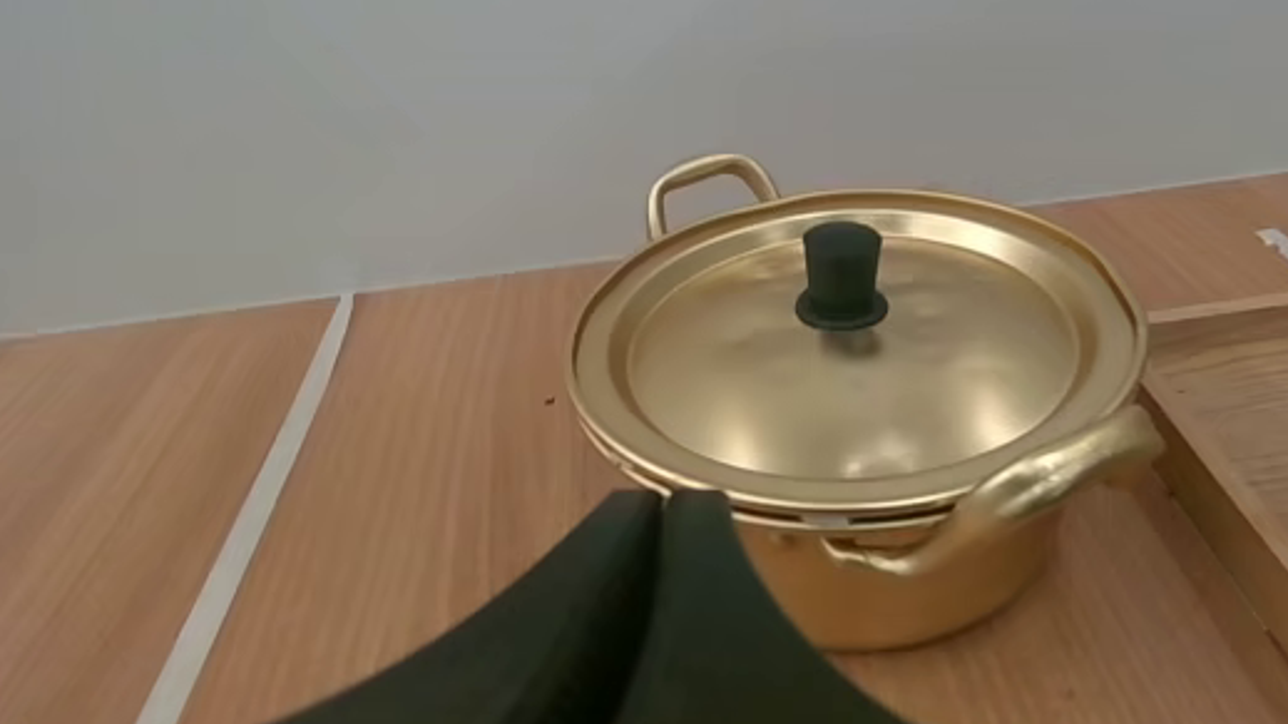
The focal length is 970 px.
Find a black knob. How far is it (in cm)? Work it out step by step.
Location: (839, 299)
Edges: (841, 222), (841, 329)
Size in pixels = 329 - 222 = 107 px
True size ≈ 3.1 cm
Distance from the camera = focal length × true size / size in pixels = 970 × 3.1 / 107 = 28.1 cm
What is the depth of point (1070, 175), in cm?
50.5
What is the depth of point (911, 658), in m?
0.271
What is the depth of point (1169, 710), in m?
0.250
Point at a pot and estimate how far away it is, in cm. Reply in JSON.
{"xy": [893, 369], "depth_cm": 26.4}
